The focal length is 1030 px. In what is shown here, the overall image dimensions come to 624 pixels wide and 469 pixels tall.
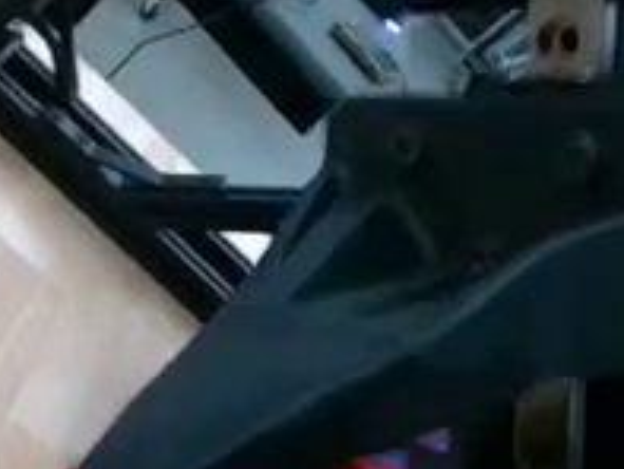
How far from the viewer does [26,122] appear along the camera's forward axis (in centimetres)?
54.2

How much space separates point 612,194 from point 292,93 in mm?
922

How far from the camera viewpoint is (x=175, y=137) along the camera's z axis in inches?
34.12

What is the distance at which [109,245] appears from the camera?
22.05 inches

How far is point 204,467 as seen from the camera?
9.7 centimetres

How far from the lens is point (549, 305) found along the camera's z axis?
121 millimetres

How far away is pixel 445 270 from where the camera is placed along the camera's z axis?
0.461 ft

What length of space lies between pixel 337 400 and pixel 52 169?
0.473 meters

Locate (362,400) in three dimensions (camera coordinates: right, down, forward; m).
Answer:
(0.005, 0.017, 0.107)

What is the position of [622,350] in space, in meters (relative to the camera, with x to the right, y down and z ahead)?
(0.034, 0.013, 0.125)

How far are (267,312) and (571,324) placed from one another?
1.33 inches

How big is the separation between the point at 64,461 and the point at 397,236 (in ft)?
0.976

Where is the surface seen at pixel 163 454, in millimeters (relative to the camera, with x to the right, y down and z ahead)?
(-15, 22, 99)

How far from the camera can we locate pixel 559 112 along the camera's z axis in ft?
0.437

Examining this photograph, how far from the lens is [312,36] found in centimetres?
103.4

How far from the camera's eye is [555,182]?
0.133 m

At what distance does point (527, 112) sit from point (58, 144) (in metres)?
0.446
